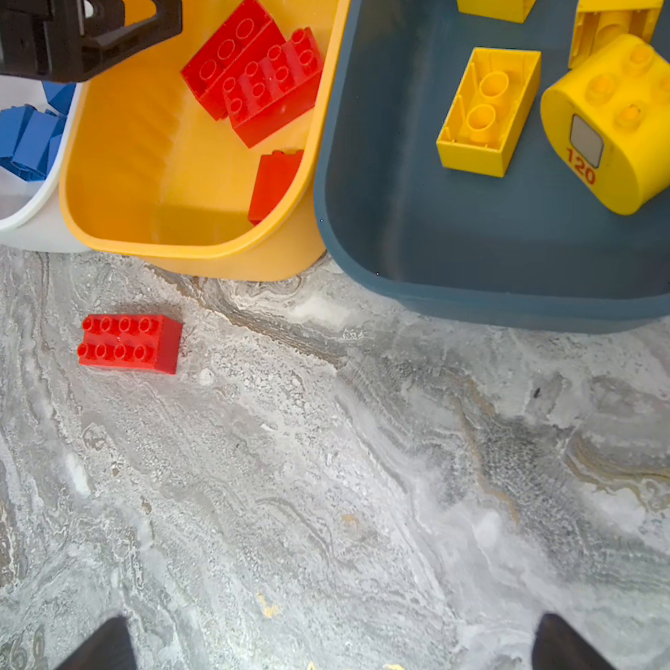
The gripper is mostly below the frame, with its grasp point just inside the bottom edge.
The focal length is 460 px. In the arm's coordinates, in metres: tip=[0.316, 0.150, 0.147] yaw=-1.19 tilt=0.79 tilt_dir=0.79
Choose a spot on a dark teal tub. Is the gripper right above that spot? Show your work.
Dark teal tub: at (483, 249)
Spot straight below the gripper: (433, 562)
Offset right in the picture ≈ 0.034 m
Offset up in the picture ≈ 0.138 m
Picture right, in the arm's axes = (cos(yaw), sin(yaw)) = (cos(-1.19), sin(-1.19)) = (0.372, -0.928)
Picture up, in the arm's axes = (-sin(yaw), cos(yaw)) = (0.928, 0.372)
Move = offset right × picture right + offset up × picture up = 0.034 × (0.372, -0.928) + 0.138 × (0.928, 0.372) = (0.141, 0.020) m
Target = tip + move = (0.316, 0.150) + (0.141, 0.020) = (0.457, 0.170) m
Length of the move = √(0.141² + 0.020²) = 0.142 m
Lined up (within 0.02 m)? 0.142 ≥ 0.02, so no
